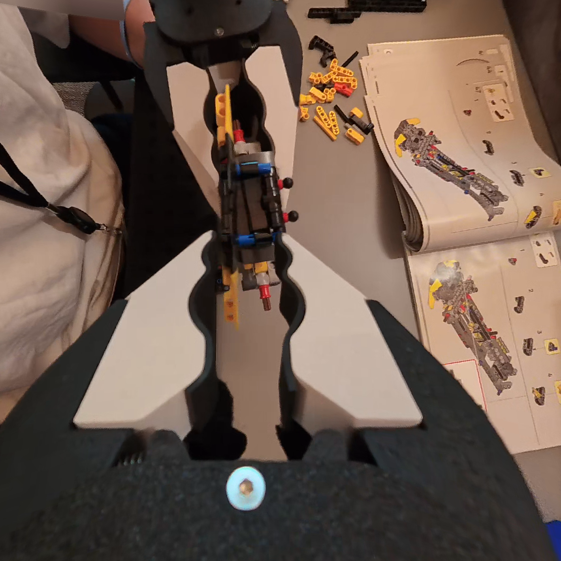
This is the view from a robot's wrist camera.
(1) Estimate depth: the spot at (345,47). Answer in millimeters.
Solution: 418 millimeters
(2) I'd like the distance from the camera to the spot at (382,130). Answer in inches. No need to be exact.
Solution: 16 inches
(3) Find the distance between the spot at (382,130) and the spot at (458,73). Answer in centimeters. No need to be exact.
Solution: 14 centimeters
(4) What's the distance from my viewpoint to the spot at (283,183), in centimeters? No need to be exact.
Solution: 15 centimeters
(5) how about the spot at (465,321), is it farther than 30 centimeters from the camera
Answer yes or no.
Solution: yes
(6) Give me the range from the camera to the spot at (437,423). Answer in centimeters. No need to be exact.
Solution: 7 centimeters
